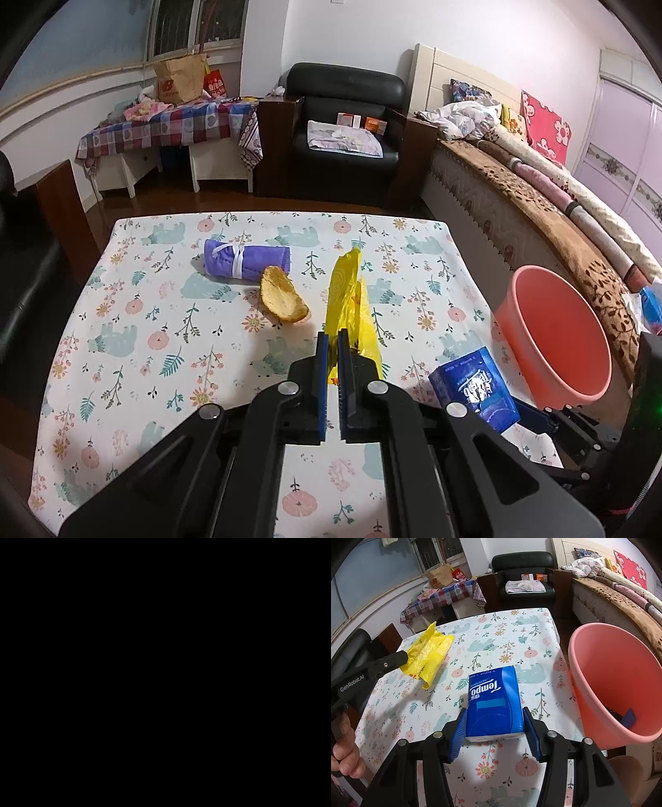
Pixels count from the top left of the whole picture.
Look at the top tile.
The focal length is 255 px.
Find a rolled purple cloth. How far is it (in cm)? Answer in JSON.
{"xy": [246, 260], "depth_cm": 24.6}
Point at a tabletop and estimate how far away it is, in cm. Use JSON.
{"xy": [124, 331], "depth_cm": 18.6}
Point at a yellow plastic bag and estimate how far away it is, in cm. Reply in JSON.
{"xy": [345, 306], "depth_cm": 13.7}
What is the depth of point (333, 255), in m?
0.306
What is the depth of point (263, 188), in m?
1.298
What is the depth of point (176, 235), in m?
0.290
